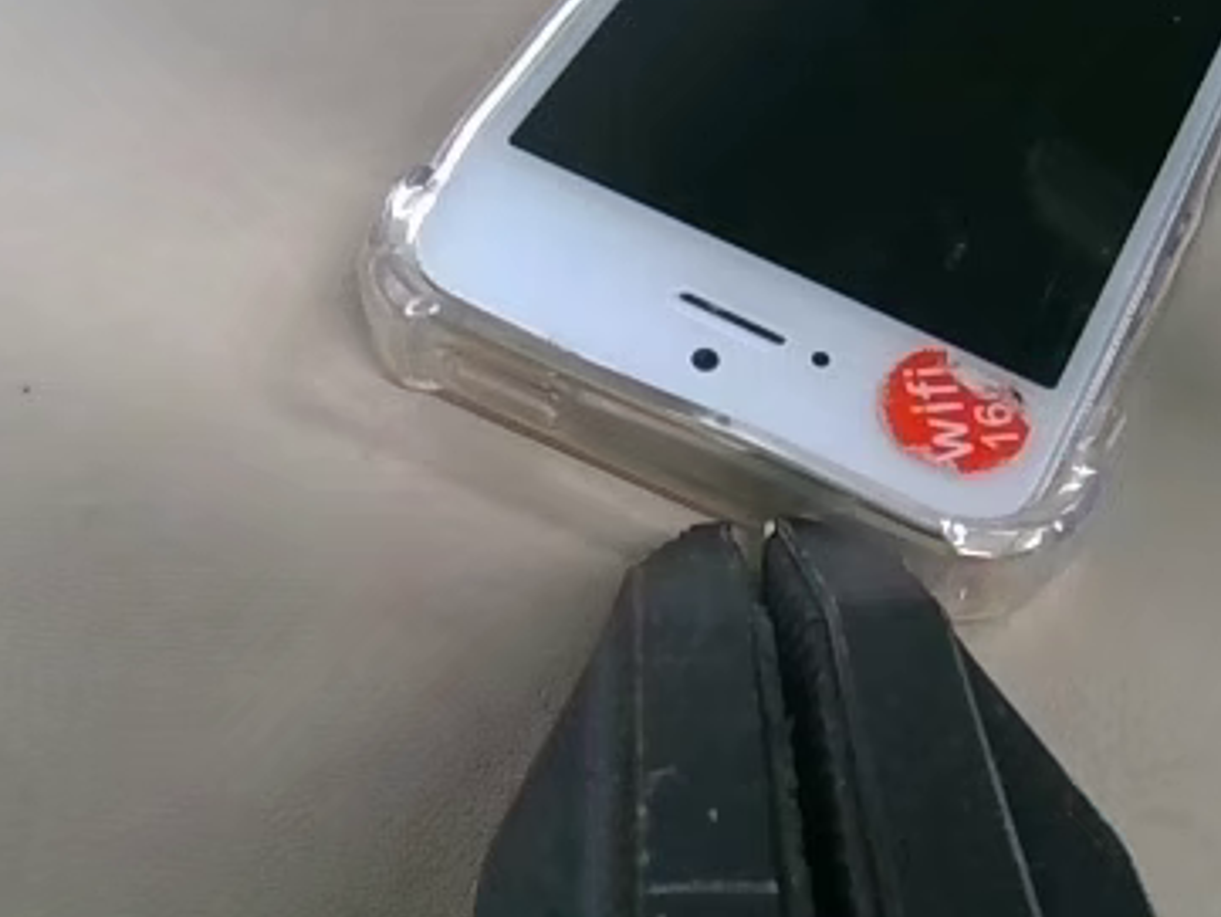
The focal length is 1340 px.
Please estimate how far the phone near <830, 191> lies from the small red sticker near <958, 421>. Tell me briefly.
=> Roughly 24 millimeters in a straight line.
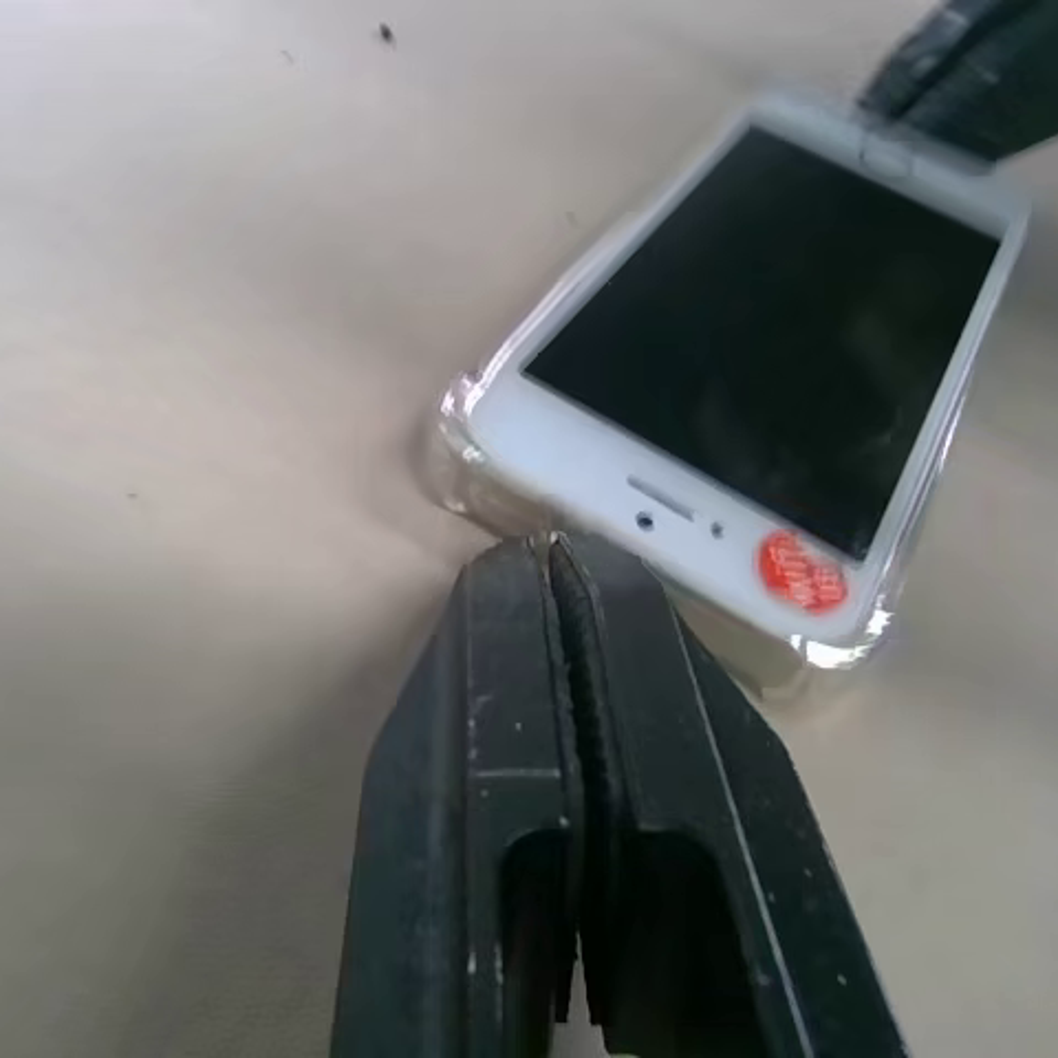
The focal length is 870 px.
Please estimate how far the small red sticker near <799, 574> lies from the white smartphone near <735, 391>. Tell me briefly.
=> Roughly 30 millimeters in a straight line.
